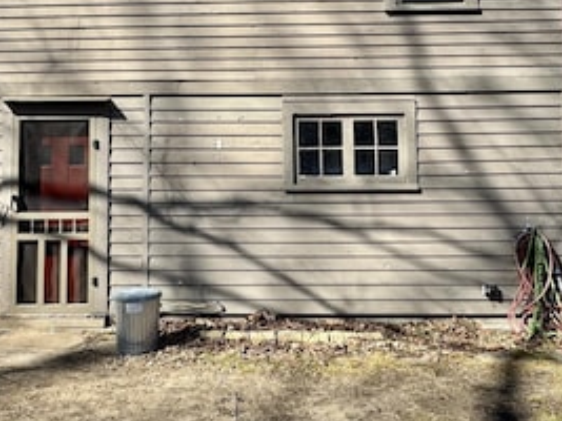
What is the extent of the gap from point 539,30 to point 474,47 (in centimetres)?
75

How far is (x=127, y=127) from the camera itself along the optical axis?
683 centimetres

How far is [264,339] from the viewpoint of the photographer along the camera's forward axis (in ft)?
21.0

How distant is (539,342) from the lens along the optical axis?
658cm

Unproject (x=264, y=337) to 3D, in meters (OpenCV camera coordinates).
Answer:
(-0.19, 1.28, 6.43)

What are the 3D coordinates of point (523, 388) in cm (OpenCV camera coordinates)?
(193, 141, 520)

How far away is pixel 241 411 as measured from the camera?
4606 mm

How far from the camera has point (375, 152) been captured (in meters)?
7.02

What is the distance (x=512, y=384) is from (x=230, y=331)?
2.76m

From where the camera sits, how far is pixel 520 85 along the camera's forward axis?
694 cm

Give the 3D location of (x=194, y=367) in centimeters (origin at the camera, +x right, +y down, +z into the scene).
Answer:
(-79, 139, 561)

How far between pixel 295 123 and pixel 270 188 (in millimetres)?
789

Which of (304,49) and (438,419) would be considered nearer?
(438,419)

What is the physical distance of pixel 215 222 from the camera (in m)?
6.93

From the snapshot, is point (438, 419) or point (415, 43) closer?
point (438, 419)

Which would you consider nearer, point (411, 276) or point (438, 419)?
point (438, 419)

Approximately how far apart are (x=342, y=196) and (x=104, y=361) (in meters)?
3.03

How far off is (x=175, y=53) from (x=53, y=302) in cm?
312

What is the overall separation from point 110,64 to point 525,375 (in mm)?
5210

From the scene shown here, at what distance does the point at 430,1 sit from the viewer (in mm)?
6901

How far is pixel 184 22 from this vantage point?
22.4 feet
